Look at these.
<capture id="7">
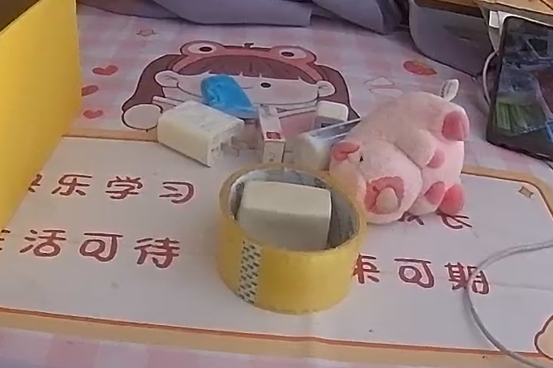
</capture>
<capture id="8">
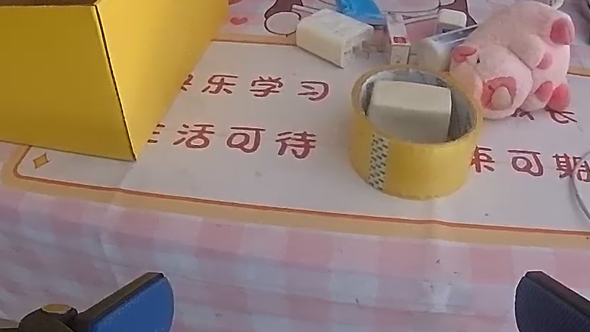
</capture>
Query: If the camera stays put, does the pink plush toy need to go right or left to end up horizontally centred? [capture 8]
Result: left
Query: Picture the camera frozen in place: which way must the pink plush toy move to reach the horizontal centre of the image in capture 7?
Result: left
